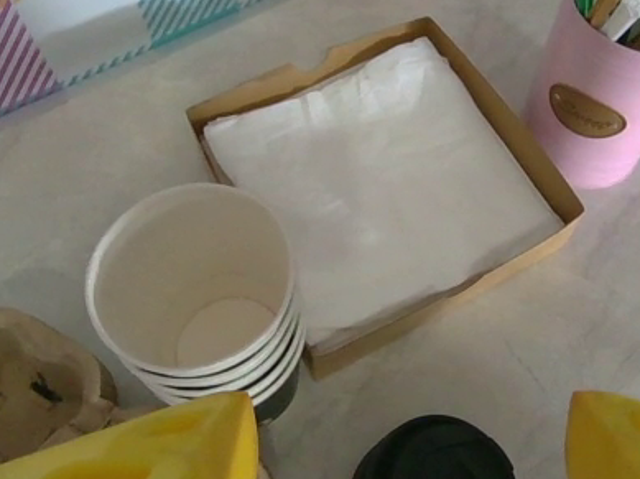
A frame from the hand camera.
Operator: Can you confirm the pink holder at (x=602, y=97) lies to the right of the end effector? Return a boolean.
Robot: True
Operator: How far does the hand have to reach forward to get level with the pink holder at (x=602, y=97)? No need to be exact.
Robot: Roughly 34 cm
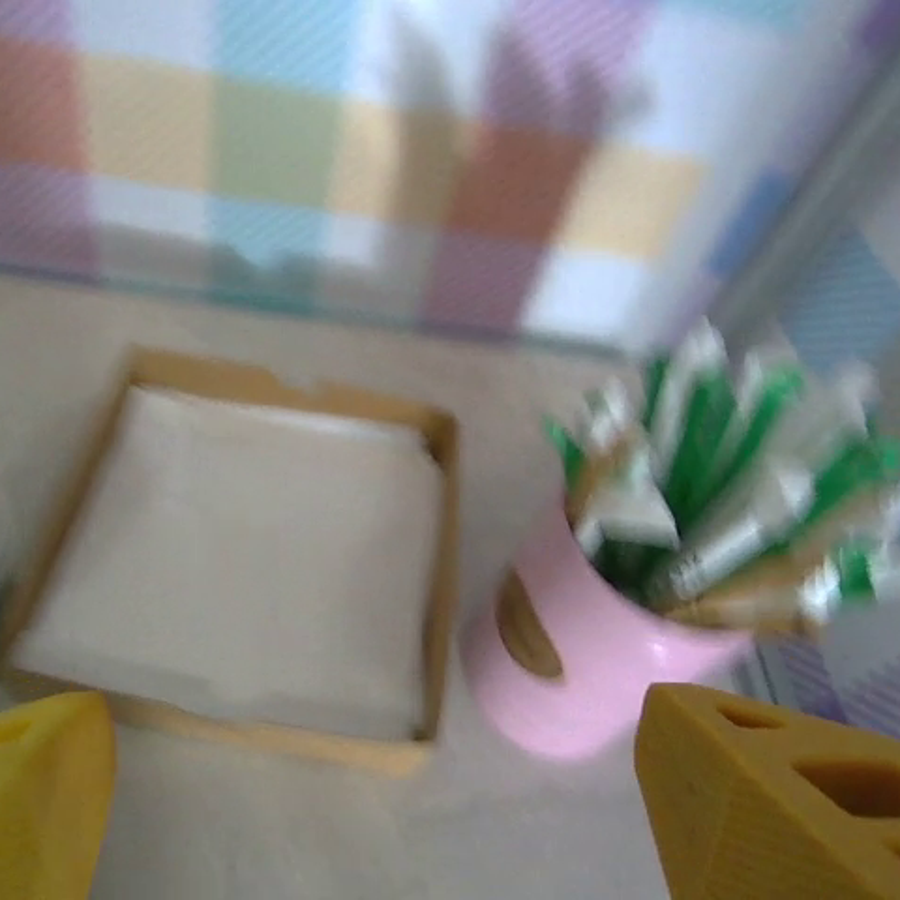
Operator: Can you confirm the shallow cardboard box at (x=212, y=379) lies to the right of the end effector? Return a boolean.
Robot: False
Operator: How far does the hand have to reach forward to get level with the shallow cardboard box at (x=212, y=379)? No need to be exact.
Robot: Roughly 37 cm
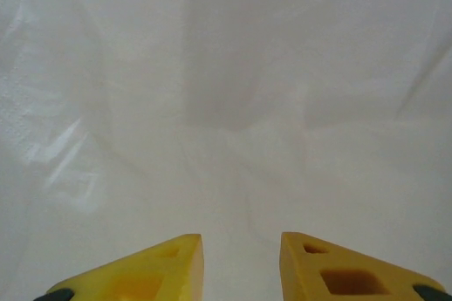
Operator: How far does the hand have to reach forward to get level with the white sheet at (x=237, y=78)? No need to be exact.
Robot: Roughly 3 cm
